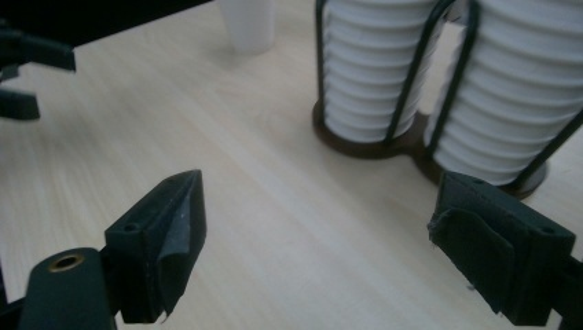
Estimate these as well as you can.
how far away is the holders at (384, 140) from the camera in this shot
About 0.265 metres from the camera.
Compared with the surface at (376, 74), is the surface at (333, 153) farther from the camera? (Y/N)
Y.
So how far away from us is the surface at (486, 149) in this picture?
0.210 metres from the camera.
Which would the camera see as farther away: the surface at (21, 206) or the surface at (252, 76)?
The farther one is the surface at (252, 76).
